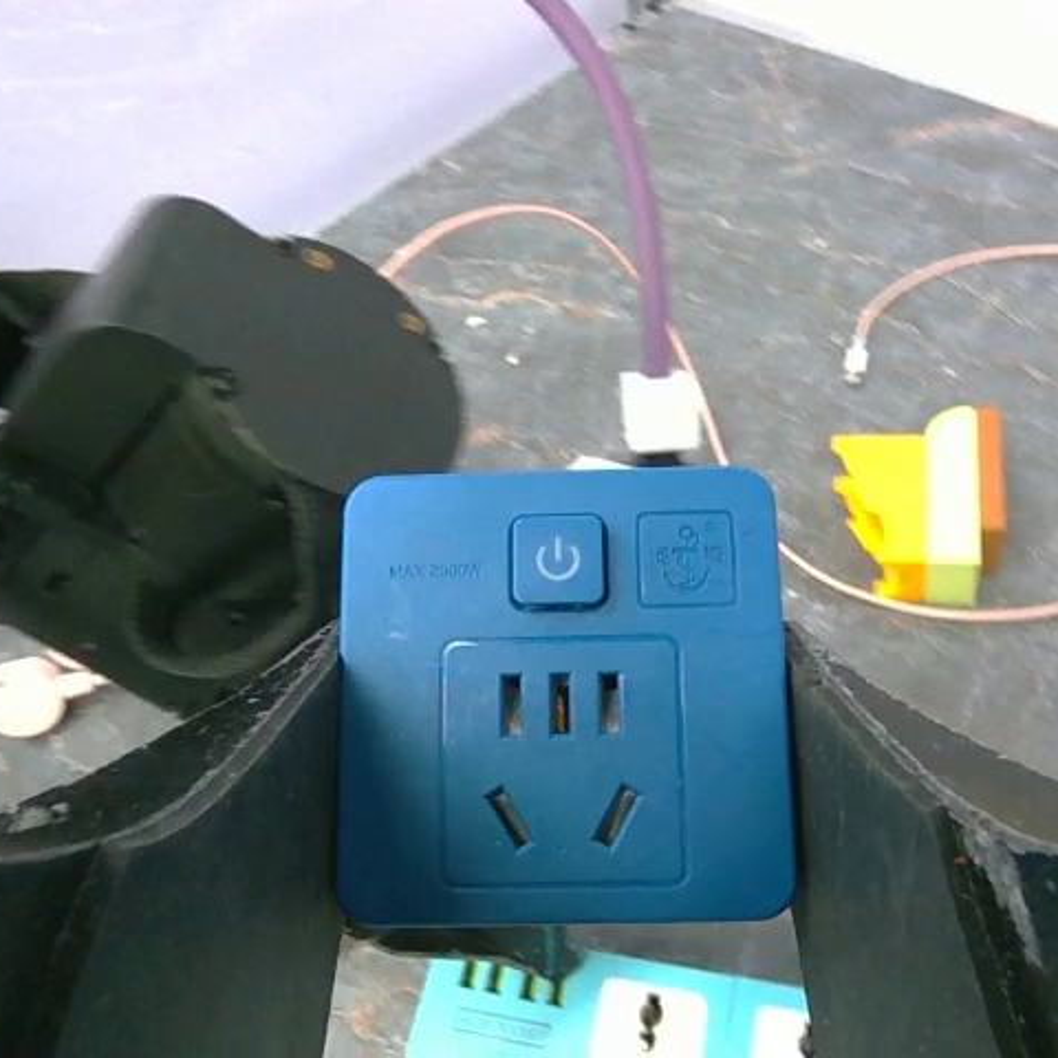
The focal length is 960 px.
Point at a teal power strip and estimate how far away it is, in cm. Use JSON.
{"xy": [497, 1012], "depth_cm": 30.7}
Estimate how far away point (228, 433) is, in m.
0.16
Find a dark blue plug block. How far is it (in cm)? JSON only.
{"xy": [567, 748], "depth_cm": 11.9}
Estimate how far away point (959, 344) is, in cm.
46.6
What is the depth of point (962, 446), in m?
0.39
